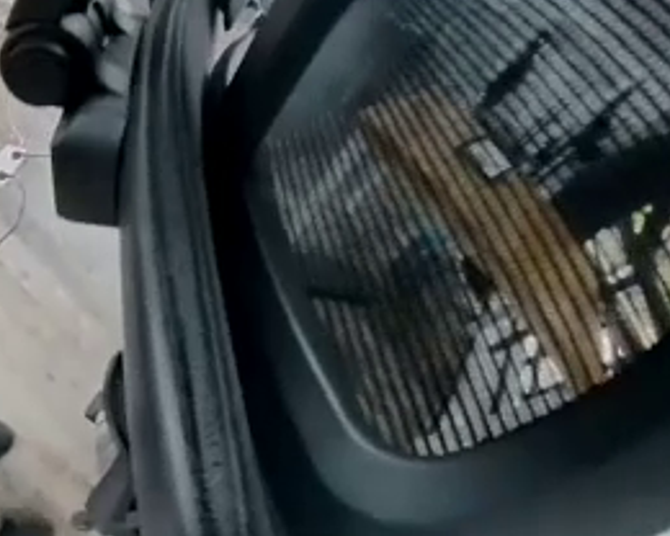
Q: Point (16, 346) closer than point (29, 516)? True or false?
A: False
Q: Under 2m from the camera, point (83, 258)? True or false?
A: True
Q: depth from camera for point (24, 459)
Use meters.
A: 0.681
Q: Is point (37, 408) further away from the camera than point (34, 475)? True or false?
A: True
